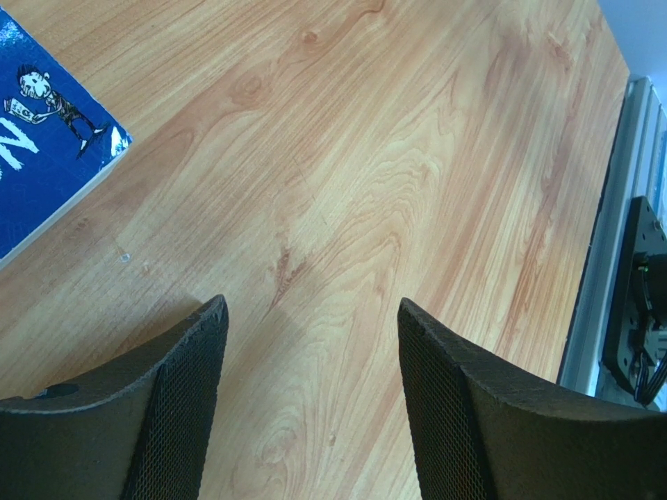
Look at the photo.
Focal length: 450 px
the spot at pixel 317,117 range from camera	20.2 cm
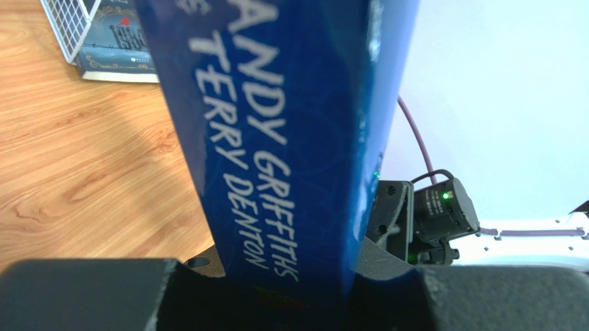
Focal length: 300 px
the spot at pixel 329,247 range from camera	6.2 cm
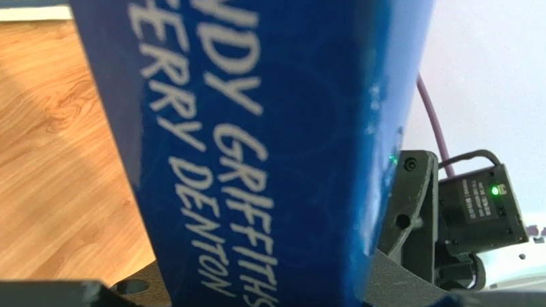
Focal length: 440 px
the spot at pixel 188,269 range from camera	7.4 cm
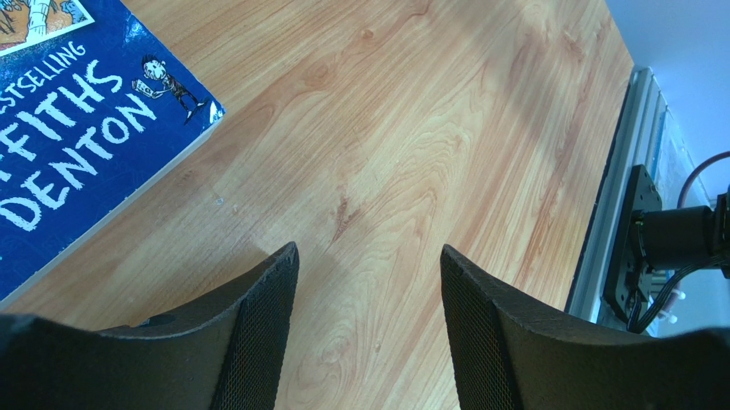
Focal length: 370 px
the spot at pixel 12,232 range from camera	9.5 cm
